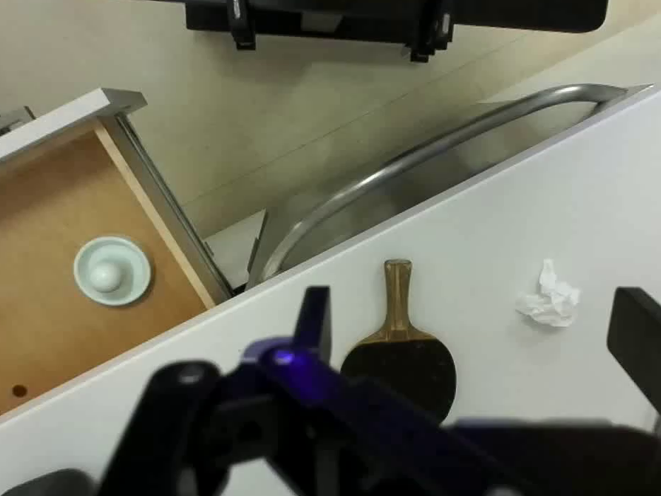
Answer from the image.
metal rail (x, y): column 410, row 158
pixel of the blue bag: no blue bag in view
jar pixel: not in this picture
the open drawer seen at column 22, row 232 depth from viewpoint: 73 centimetres
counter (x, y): column 659, row 204
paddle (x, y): column 404, row 366
